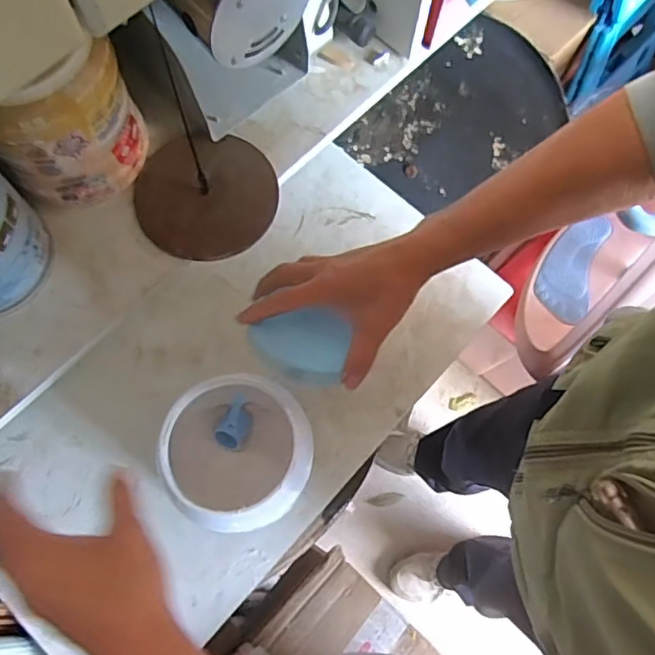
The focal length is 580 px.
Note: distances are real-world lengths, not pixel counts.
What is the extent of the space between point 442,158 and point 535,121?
0.173 meters

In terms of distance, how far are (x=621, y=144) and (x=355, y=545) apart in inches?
43.66

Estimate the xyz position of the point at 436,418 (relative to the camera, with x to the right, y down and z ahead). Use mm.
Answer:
(265, 221, 1416)

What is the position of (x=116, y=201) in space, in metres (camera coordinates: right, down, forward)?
(-0.218, -0.130, 0.600)

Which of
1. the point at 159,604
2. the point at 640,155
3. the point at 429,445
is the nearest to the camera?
the point at 159,604

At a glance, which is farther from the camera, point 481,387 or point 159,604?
point 481,387

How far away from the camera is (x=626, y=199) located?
408 millimetres

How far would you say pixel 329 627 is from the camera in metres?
0.673

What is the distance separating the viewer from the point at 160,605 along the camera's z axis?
0.334 m

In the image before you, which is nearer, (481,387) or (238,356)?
(238,356)

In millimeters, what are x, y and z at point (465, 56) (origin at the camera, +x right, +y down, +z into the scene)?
(211, -416, 890)

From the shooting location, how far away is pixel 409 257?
46.1cm

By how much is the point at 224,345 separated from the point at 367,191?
269 mm

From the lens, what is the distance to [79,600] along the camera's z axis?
317 mm

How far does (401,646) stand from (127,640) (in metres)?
0.454

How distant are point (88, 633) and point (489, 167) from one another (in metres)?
0.799

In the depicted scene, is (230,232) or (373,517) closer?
(230,232)

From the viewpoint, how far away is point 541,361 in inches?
34.79

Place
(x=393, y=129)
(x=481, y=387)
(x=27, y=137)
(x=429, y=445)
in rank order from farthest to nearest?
(x=481, y=387) → (x=429, y=445) → (x=393, y=129) → (x=27, y=137)

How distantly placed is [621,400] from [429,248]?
7.28 inches

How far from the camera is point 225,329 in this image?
69.2 cm

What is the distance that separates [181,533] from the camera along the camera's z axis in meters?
0.607

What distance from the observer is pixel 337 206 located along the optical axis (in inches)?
29.24
